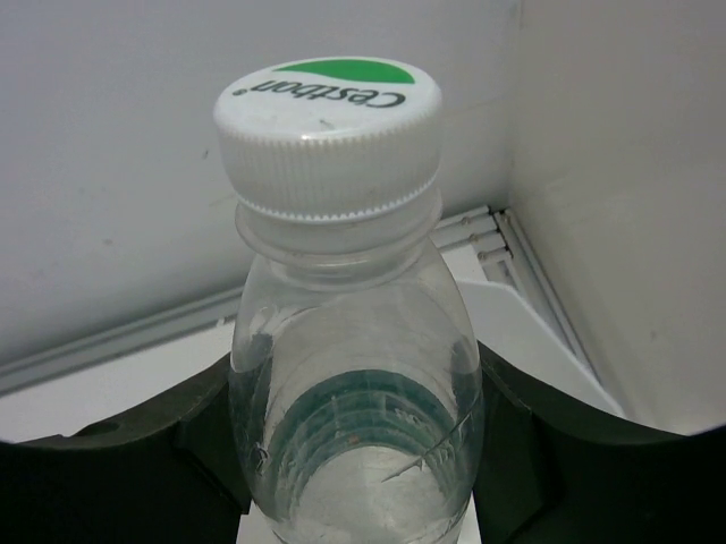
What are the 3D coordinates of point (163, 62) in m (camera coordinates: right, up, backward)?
(-0.170, 0.176, -0.362)

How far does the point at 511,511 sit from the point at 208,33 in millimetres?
390

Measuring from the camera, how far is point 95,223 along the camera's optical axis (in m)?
0.492

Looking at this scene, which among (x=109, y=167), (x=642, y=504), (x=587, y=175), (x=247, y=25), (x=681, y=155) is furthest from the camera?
(x=109, y=167)

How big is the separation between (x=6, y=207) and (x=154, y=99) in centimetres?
20.6

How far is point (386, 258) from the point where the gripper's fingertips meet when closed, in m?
0.066

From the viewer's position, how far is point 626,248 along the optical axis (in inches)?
14.73

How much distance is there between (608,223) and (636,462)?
0.391 meters

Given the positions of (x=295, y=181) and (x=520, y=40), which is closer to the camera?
(x=295, y=181)

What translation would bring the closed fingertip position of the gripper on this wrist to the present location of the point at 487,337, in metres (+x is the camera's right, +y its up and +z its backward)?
(0.074, -0.015, -0.127)

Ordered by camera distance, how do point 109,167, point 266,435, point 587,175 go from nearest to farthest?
point 266,435, point 587,175, point 109,167

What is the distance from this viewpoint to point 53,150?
404 mm

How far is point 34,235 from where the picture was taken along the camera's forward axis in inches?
18.98

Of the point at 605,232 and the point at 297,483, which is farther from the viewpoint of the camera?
the point at 605,232

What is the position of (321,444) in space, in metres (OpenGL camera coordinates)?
(-0.011, -0.037, -0.099)

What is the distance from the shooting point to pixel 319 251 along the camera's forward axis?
8.4 cm

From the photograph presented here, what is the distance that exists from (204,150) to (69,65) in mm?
128

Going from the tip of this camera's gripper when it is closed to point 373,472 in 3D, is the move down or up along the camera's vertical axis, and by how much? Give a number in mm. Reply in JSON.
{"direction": "down", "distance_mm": 21}

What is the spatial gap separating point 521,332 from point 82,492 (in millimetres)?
238

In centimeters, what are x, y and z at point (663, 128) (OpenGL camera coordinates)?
(18.6, 9.5, -28.1)

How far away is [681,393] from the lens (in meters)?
0.363

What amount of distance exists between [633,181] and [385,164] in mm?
327

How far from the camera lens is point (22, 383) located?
63.3 cm

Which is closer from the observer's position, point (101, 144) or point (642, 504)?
point (642, 504)

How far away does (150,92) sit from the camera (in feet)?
1.250

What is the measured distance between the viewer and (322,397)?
98mm

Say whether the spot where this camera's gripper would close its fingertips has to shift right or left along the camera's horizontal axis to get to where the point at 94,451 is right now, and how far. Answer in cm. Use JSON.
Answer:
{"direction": "left", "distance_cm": 2.9}
